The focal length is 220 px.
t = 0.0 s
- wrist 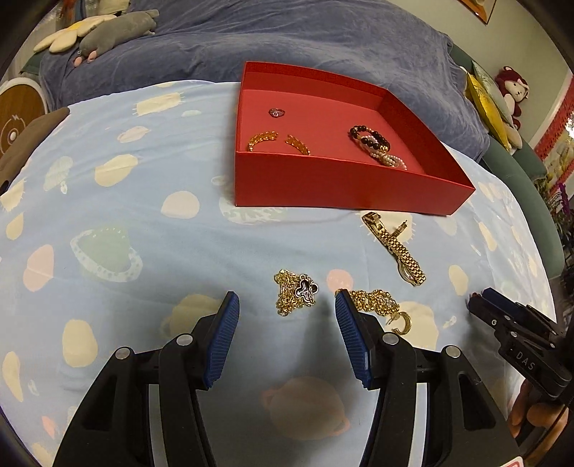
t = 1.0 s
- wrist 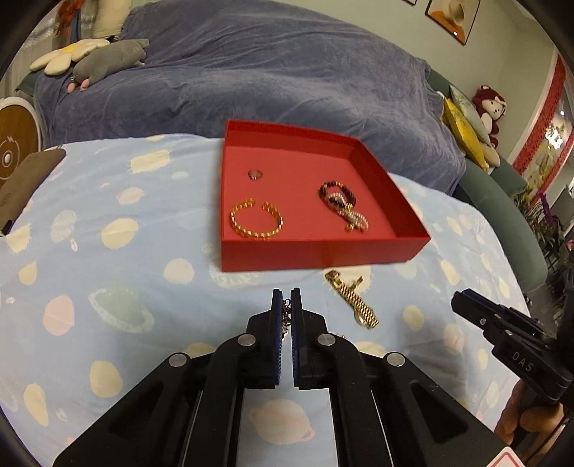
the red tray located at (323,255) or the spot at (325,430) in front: The spot at (325,430).
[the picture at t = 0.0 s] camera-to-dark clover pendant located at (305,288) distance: 137 millimeters.
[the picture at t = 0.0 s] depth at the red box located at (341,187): 156 millimeters.
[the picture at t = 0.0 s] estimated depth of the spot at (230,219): 152 millimeters.
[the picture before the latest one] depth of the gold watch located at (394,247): 166 millimeters.
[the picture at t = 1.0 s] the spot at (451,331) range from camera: 219 millimeters.
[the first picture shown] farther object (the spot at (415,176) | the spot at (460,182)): The spot at (460,182).
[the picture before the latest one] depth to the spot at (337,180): 149 millimeters.
